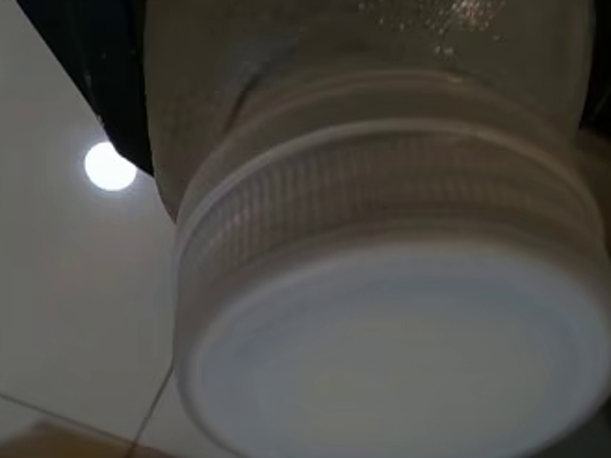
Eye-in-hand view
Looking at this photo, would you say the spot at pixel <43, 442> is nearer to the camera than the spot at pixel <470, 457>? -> Nope
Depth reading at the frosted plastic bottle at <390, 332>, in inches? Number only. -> 2.5
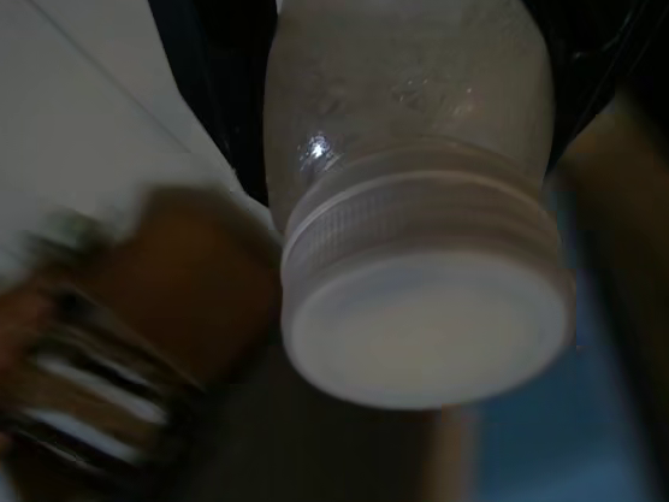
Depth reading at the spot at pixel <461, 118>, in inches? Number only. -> 2.7
